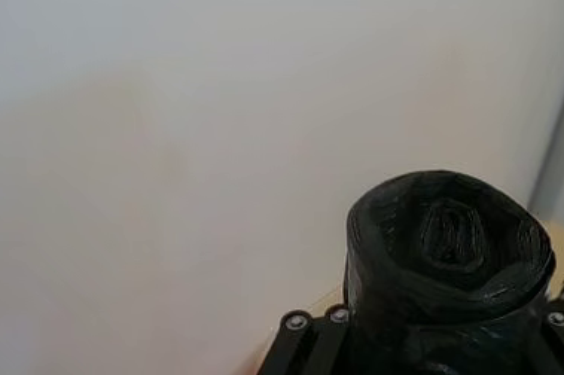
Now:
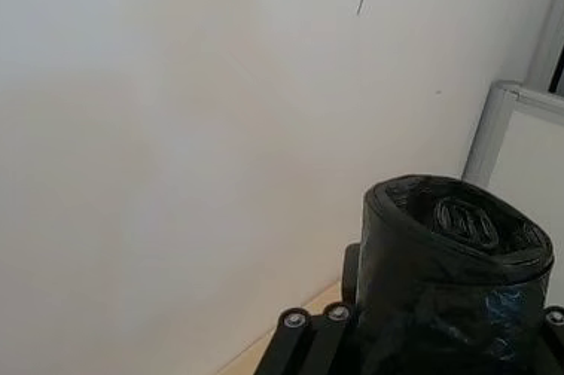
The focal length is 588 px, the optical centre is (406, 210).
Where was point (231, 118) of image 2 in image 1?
[345, 69]
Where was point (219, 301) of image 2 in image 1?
[331, 235]
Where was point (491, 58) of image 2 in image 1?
out of view
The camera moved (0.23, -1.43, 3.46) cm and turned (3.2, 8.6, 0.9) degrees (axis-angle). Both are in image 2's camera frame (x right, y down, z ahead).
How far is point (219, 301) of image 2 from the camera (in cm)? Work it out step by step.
Match in image 1: (331, 235)
Lens distortion: small
With the camera's turn undone = (331, 235) rotated by (-3.2, -8.6, -0.9) degrees = (239, 271)
Disparity in y = 271 - 301 = -30 px
Pixels from centre = 271 - 210 = 61 px
Depth = (focal length * move down - pixels from centre * move ahead) / disparity = (588 * (-1.43) - 61 * 3.46) / (-30) = (-840.84 - 211.06) / (-30) = -1051.9 / (-30) = 35.1 cm
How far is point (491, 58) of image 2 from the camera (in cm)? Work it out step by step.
Match in image 1: out of view, so can't triangulate
Depth by eye: about 76.3 cm
